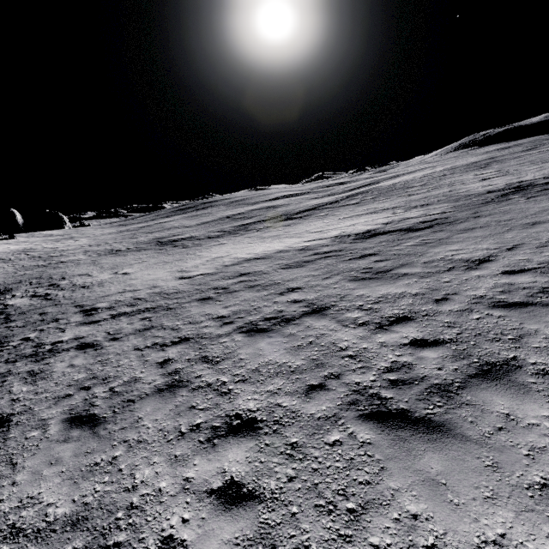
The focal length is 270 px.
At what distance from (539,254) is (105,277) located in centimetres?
2304

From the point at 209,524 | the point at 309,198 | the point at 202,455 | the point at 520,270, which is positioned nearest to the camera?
the point at 209,524

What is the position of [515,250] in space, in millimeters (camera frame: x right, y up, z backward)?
(7417, 754, -8461)

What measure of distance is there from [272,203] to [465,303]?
1914 inches

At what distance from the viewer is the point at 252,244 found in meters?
21.1

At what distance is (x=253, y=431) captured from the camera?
14.0 ft

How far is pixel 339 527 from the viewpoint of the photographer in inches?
112

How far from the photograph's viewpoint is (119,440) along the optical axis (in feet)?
15.5

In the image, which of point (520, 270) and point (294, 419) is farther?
point (520, 270)

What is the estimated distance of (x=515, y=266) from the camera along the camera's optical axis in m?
7.45

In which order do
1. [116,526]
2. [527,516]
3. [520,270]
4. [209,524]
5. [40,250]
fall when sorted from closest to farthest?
[527,516]
[209,524]
[116,526]
[520,270]
[40,250]

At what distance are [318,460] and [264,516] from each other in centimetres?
90

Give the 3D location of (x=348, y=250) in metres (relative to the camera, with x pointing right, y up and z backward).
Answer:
(3.59, 1.14, -13.29)

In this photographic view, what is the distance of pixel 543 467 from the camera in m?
2.93

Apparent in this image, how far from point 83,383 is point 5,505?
3.03 meters

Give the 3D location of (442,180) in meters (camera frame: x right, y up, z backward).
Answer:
(15.66, 8.77, -25.64)

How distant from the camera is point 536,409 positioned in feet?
11.7

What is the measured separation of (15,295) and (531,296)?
27.5 m

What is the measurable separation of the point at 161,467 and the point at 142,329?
20.0ft

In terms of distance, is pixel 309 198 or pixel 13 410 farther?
pixel 309 198

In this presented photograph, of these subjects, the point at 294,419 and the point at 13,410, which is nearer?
the point at 294,419

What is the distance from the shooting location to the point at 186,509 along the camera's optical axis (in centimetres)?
336

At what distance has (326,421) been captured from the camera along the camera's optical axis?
13.5 feet
